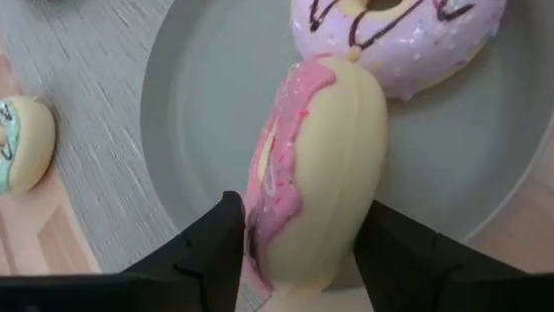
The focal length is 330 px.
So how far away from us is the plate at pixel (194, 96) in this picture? about 19.7 cm
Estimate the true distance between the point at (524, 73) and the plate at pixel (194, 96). about 16.0 cm
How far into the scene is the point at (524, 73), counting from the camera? about 12.0 cm
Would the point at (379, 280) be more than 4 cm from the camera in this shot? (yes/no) yes
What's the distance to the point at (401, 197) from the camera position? about 13.7 cm
